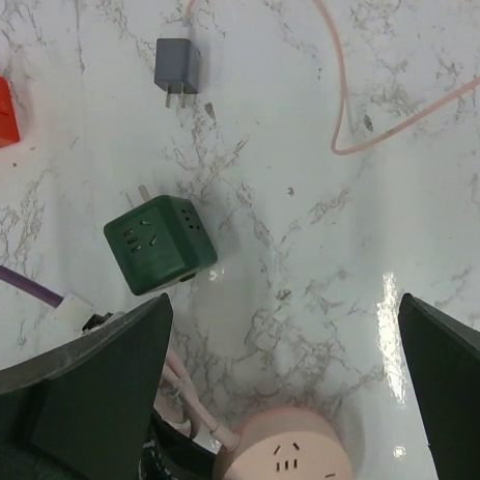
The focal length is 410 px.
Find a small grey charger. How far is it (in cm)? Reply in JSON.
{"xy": [177, 67], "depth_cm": 30.7}
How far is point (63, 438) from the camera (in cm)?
7.9
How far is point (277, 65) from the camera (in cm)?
32.4
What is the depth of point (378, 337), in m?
0.321
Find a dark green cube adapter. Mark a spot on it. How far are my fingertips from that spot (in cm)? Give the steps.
Where the fingertips would meet: pixel (283, 306), depth ≈ 14.9 cm
Dark green cube adapter: pixel (158, 244), depth ≈ 28.3 cm
Ahead = object depth - fingertip depth = 28.3 - 14.9 = 13.4 cm
Right of the fingertips ≈ -8.9 cm
Down from the fingertips ≈ -2.5 cm
Distance = sqrt(ahead^2 + right^2 + down^2) = sqrt(13.4^2 + (-8.9)^2 + (-2.5)^2) = 16.3 cm
